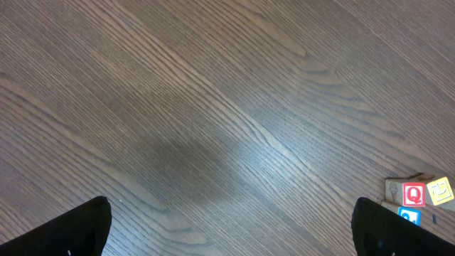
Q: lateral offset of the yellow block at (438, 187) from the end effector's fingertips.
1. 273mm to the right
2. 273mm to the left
1. 273mm to the right
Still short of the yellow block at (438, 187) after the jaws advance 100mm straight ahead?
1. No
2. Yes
2. Yes
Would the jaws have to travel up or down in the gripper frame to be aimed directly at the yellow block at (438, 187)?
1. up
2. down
2. down
